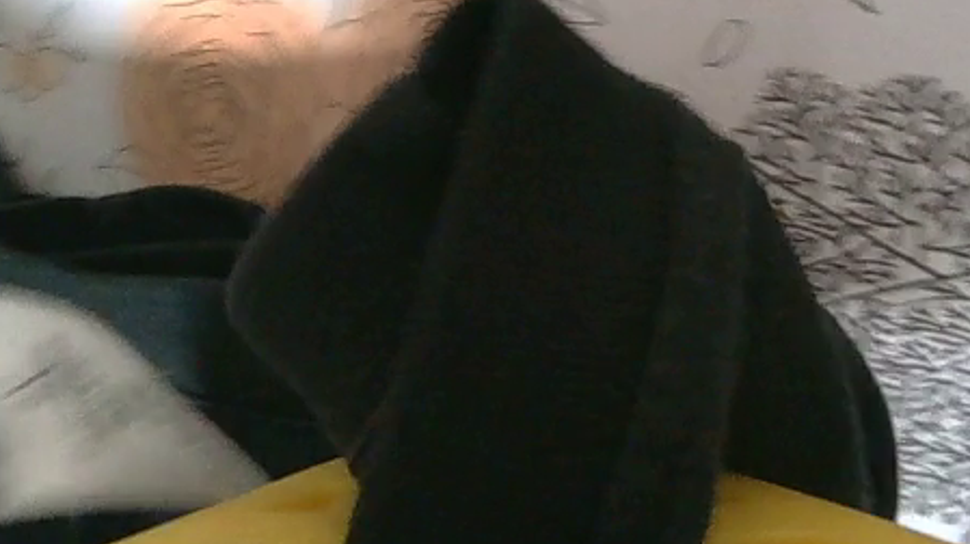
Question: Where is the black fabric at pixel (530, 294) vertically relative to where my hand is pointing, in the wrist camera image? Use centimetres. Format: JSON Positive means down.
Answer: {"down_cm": -2.9}

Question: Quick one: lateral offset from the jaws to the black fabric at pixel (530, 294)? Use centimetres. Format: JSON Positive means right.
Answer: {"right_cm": 0.2}

